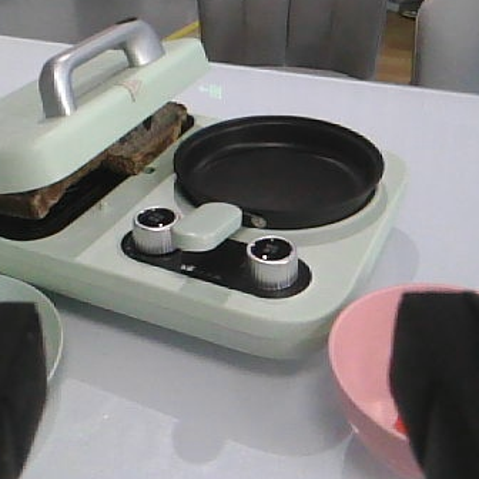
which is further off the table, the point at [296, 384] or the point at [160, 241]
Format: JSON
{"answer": "point at [160, 241]"}
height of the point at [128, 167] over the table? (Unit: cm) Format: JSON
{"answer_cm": 6.7}
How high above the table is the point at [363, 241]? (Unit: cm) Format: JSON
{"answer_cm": 6.0}
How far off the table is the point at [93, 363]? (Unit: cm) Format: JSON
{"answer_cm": 0.0}
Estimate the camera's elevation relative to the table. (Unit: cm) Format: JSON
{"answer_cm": 32.6}
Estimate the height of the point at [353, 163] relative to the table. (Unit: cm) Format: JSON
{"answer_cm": 6.3}
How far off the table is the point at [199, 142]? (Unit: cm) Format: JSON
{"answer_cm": 7.6}
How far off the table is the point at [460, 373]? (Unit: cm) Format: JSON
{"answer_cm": 26.3}
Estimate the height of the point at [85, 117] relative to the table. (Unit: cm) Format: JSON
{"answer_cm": 13.6}
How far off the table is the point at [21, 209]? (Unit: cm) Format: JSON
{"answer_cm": 7.6}
